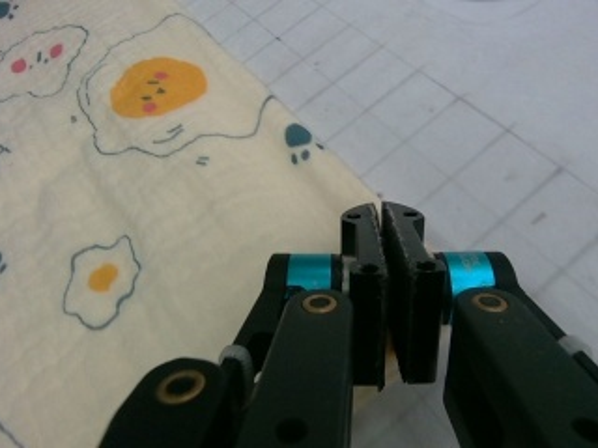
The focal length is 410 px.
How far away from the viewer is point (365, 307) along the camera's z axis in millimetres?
74

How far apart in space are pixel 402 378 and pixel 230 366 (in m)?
0.042

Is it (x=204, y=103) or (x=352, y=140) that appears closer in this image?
(x=352, y=140)

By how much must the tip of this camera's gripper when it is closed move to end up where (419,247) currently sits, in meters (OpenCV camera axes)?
(0.005, -0.002, -0.032)

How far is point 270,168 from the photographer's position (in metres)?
0.138

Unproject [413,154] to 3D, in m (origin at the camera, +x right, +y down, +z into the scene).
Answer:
(0.036, -0.022, 0.123)

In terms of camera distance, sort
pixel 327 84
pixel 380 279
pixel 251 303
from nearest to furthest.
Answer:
pixel 380 279 → pixel 251 303 → pixel 327 84

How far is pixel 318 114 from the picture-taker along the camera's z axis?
0.467 ft

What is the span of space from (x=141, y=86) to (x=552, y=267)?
0.169m

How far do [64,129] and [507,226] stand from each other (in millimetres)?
178

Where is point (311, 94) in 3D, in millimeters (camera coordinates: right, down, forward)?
(5, -47, 148)

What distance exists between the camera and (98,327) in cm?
13.1

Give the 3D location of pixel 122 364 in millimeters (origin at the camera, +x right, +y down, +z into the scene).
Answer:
(-51, 41, 122)

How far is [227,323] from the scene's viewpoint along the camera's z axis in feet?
0.384

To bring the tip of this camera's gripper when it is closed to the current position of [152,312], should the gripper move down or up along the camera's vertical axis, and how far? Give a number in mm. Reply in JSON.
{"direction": "down", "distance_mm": 20}

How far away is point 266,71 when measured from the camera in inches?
6.30

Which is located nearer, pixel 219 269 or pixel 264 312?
pixel 264 312

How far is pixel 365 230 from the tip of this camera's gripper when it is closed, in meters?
0.025

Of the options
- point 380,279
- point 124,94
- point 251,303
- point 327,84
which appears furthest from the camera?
point 124,94

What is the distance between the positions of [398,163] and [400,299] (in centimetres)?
5.7

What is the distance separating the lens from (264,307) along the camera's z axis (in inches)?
3.07

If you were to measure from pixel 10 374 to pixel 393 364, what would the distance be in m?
0.119

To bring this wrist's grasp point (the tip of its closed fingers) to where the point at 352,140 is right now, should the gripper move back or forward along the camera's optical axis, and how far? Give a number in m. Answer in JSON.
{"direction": "forward", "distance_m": 0.022}

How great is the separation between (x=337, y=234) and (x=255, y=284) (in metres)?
0.028

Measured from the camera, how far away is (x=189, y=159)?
151mm

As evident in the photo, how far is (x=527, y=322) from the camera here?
0.197ft

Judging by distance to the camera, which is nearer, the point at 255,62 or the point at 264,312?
the point at 264,312
